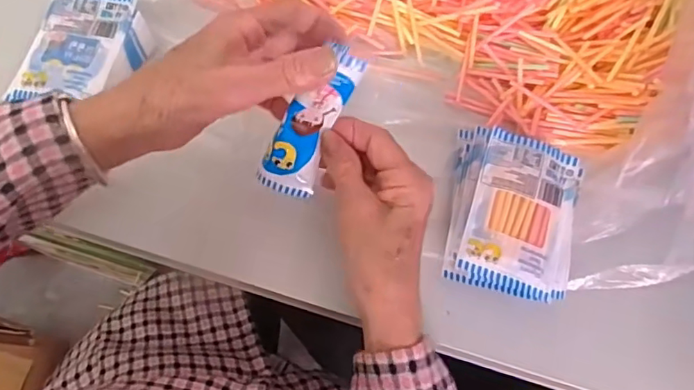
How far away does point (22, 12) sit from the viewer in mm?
427

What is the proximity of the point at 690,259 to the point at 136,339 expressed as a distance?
44.3cm

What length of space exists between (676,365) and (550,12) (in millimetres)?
282

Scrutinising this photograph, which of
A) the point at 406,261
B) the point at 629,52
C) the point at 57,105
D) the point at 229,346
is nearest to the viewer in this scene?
the point at 57,105

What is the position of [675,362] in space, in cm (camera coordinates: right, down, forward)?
(24.2, 12.3, 42.1)

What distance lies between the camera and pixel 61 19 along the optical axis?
0.405m

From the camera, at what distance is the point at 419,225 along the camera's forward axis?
0.320 meters

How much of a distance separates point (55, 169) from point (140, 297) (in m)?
0.274

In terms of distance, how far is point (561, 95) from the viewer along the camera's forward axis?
42.7 centimetres

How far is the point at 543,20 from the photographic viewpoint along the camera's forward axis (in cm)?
43.2

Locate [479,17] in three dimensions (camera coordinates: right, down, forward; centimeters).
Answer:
(10.6, -14.4, 43.6)

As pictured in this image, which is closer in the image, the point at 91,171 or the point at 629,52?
the point at 91,171

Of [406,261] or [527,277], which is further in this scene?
[527,277]

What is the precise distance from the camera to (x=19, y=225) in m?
0.314

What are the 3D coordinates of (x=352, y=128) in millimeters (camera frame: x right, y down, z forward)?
(3, -42, 336)

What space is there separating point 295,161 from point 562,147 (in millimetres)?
215

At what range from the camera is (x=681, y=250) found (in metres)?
0.389

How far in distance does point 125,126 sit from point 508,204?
248 mm

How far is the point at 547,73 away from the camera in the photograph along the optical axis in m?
0.427

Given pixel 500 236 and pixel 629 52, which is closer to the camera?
pixel 500 236

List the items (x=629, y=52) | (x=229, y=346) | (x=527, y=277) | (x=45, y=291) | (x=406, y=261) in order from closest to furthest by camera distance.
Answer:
(x=406, y=261) < (x=527, y=277) < (x=629, y=52) < (x=229, y=346) < (x=45, y=291)

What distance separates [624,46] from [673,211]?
0.126 meters

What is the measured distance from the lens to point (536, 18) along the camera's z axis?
1.408 ft
